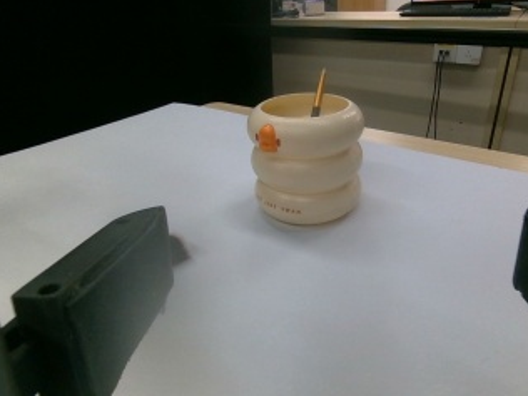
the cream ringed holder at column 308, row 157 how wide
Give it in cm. about 9.7 cm
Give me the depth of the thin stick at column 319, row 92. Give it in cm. about 34.6 cm
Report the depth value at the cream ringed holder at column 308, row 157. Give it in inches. about 11.5 in
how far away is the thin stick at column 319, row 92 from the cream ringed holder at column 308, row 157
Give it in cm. about 8.6 cm
